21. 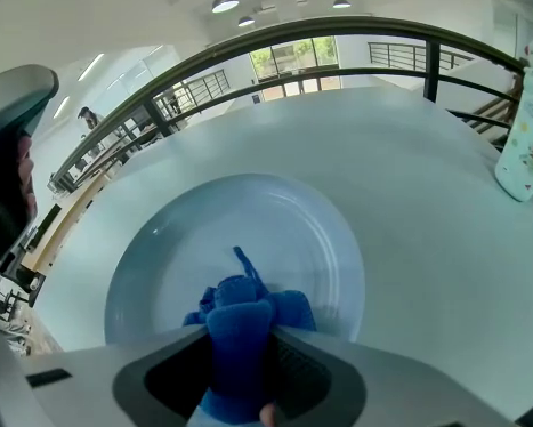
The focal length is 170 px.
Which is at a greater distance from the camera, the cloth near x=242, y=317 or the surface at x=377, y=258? The surface at x=377, y=258.
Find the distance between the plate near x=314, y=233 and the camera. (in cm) Roughly 16.1cm.
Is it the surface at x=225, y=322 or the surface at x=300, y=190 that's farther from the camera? The surface at x=300, y=190.
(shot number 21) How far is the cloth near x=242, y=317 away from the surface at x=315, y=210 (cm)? Roughly 11.8cm.
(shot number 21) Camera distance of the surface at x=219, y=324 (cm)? Roughly 7.7cm.
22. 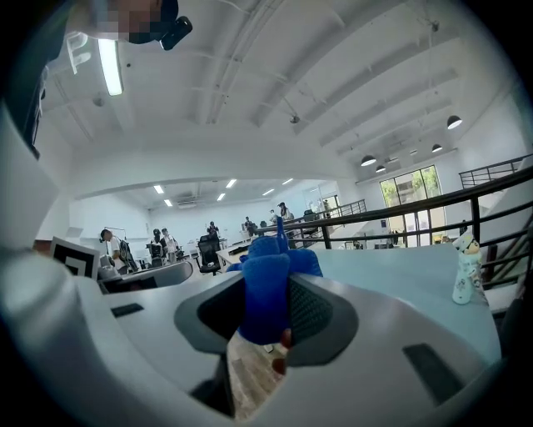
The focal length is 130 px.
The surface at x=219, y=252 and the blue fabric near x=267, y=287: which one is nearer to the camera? The blue fabric near x=267, y=287.
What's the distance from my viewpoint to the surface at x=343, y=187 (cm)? Roughly 523.3cm.
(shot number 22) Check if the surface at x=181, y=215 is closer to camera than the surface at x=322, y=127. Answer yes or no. No.
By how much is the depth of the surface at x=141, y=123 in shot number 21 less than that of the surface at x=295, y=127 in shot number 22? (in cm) 98.7cm.
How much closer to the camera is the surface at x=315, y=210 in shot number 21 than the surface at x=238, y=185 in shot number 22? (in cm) 528.0cm.
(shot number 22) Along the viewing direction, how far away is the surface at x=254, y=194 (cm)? Roughly 572.5cm.
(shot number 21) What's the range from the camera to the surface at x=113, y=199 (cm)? Roughly 39.6cm.
